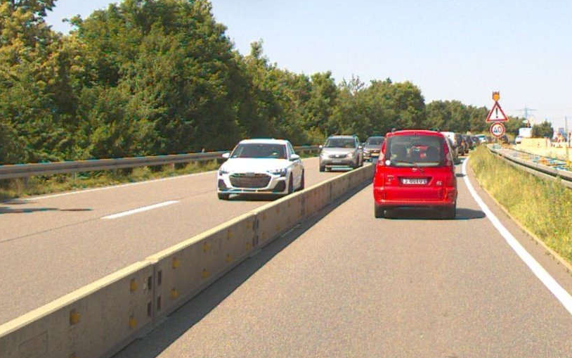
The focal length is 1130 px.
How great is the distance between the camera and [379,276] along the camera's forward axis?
42.0ft

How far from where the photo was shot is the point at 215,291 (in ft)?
35.5

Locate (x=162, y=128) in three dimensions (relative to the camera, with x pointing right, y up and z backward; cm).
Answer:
(-574, 228, -5470)

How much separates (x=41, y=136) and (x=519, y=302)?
35.1 m

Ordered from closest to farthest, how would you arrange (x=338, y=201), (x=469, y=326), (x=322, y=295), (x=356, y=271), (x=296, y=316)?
(x=469, y=326), (x=296, y=316), (x=322, y=295), (x=356, y=271), (x=338, y=201)

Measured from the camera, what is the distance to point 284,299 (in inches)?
429

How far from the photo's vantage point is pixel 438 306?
34.4ft

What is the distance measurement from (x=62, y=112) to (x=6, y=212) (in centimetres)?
2601

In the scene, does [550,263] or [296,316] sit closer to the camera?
[296,316]

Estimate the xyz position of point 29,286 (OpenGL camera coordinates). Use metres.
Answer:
(-2.60, -1.05, -12.13)

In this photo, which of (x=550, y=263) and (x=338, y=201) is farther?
(x=338, y=201)

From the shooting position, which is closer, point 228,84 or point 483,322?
point 483,322

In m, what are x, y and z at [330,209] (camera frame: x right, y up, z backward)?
(0.97, -0.63, -24.77)

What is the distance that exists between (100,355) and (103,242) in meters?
9.48

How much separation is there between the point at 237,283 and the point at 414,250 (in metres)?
4.26

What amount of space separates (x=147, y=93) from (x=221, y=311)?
44.4 metres

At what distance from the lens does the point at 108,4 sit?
5985 cm

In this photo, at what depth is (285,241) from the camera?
56.0ft

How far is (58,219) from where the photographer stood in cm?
2177

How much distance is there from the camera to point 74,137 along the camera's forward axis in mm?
47142

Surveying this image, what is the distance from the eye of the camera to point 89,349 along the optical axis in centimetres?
736

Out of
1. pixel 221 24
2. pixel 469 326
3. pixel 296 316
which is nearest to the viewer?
pixel 469 326

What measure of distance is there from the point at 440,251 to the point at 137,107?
36.2 m
